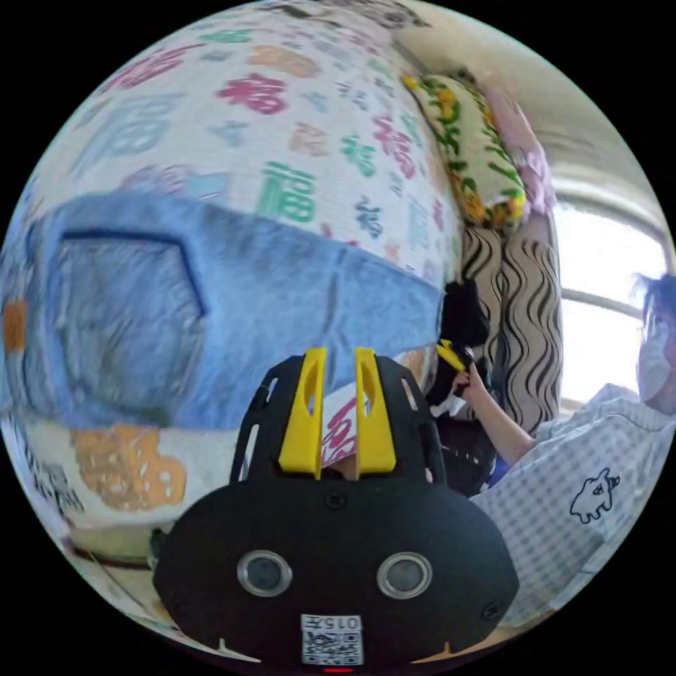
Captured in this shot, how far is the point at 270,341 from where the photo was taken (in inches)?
11.05

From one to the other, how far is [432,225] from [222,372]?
2.453 feet

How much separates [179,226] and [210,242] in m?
0.048

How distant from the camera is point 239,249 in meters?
0.223

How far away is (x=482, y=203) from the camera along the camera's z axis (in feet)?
2.047

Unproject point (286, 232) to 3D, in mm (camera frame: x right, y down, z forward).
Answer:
(-79, -168, 260)

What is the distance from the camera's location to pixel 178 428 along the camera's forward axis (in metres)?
0.206

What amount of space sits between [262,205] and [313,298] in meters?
0.165

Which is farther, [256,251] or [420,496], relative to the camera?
[256,251]

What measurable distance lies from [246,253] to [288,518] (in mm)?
277

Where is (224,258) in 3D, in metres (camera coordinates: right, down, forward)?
(-0.147, -0.111, 0.213)

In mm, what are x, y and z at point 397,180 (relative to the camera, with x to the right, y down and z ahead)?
(152, -434, 401)

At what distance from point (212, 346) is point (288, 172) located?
0.285 meters

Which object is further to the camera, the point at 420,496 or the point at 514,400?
the point at 514,400

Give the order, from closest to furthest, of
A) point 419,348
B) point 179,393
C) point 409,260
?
1. point 179,393
2. point 409,260
3. point 419,348

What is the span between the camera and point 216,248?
7.98 inches

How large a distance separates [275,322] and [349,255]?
0.186 m

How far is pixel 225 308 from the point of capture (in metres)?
0.227

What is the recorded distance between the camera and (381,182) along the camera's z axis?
36.4 cm

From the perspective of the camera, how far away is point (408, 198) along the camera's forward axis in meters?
0.448

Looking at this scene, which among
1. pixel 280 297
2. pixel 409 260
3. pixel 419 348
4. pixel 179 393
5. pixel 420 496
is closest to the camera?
pixel 420 496

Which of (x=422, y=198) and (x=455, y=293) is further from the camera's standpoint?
(x=455, y=293)

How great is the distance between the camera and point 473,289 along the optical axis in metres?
0.667
